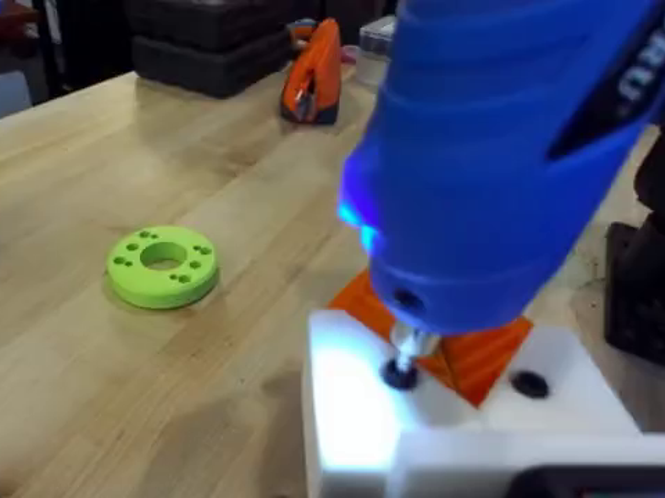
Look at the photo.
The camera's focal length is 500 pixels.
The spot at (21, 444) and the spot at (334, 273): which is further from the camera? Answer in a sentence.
The spot at (334, 273) lies farther out.
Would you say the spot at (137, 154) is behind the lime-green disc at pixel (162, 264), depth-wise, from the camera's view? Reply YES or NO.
YES.
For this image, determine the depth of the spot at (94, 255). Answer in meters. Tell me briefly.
Maybe 0.422 meters.
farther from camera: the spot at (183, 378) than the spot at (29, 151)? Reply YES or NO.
NO.
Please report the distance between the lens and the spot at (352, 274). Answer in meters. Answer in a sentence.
It's roughly 0.452 meters from the lens.
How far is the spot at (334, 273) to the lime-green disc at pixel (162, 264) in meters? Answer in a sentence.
It comes to 0.149 meters.
